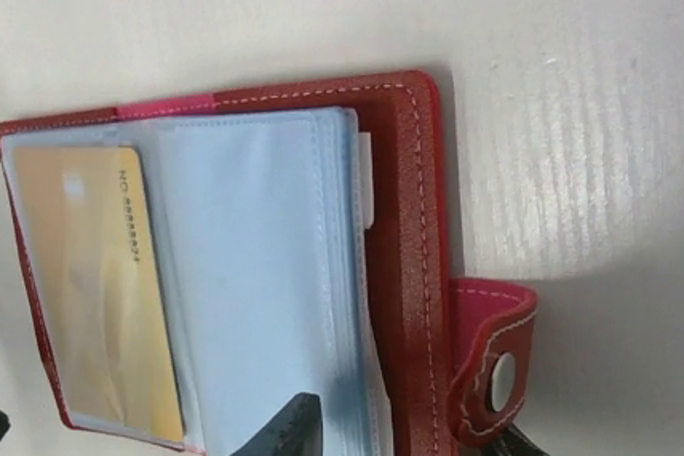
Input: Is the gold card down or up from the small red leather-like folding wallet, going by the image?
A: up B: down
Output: A
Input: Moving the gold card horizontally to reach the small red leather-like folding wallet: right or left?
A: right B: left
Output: A
